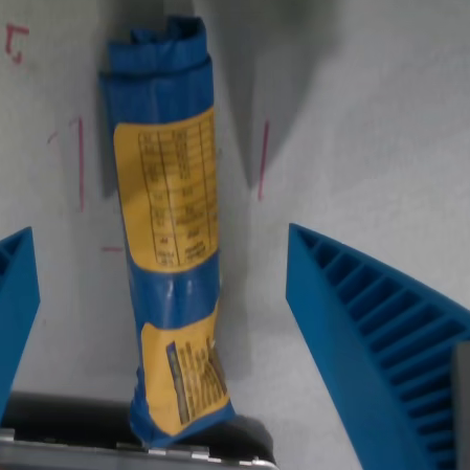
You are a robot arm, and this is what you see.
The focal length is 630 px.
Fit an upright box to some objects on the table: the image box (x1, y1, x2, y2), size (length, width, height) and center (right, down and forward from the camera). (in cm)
- blue and yellow packet: [102, 17, 234, 447], [14.8, 3.5, 3.8], [-2.3, 0.6, 21.5] cm

